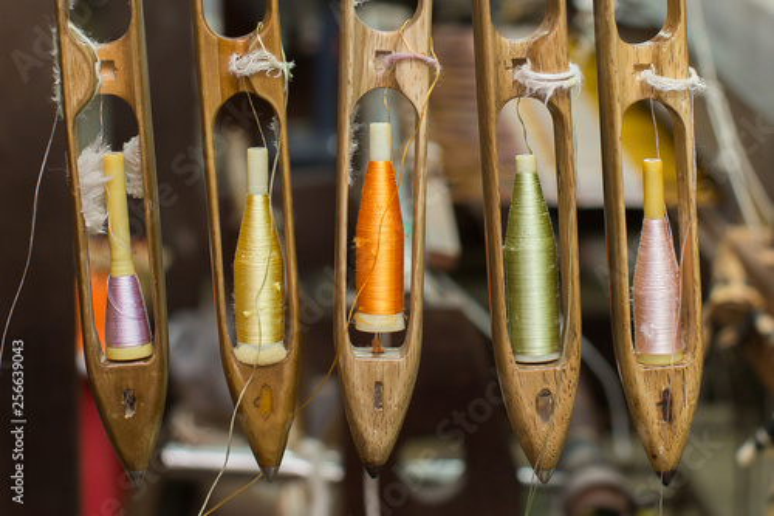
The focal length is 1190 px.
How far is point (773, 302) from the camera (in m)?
0.631
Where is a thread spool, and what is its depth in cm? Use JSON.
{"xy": [259, 273], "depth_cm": 52.4}
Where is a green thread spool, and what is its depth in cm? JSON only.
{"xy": [531, 270], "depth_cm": 52.3}
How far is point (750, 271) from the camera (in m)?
0.634
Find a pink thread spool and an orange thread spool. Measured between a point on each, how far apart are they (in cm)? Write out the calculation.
Pink thread spool: at (123, 276), depth ≈ 52.7 cm
Orange thread spool: at (380, 245), depth ≈ 51.9 cm
Difference across the image ≈ 11.5 cm
Depth difference = 52.7 - 51.9 = 0.8 cm
Distance = sqrt(difference across the image^2 + depth difference^2) = sqrt(11.5^2 + 0.8^2) = 11.5 cm
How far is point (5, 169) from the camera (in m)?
0.607
